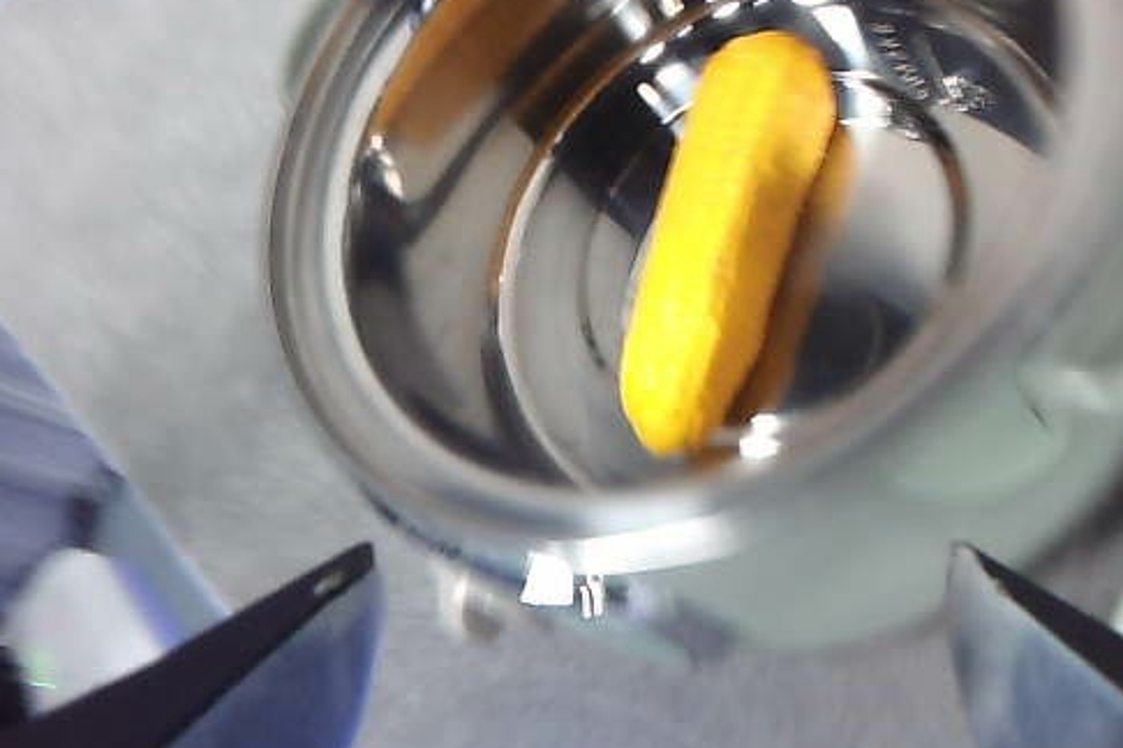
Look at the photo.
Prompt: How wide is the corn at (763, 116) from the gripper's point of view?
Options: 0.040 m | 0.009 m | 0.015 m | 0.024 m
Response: 0.040 m

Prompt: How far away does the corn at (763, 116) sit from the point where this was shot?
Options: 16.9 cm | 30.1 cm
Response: 30.1 cm

